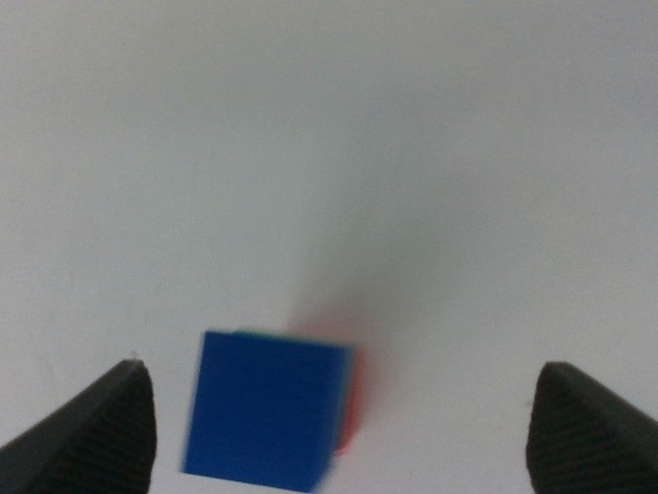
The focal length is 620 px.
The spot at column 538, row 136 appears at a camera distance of 37.3 centimetres.
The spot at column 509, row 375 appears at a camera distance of 34.5 centimetres.
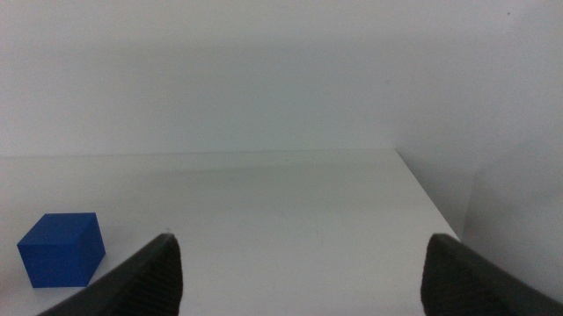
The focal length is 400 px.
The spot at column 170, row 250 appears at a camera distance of 10.7 centimetres.
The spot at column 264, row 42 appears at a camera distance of 59.5 centimetres.
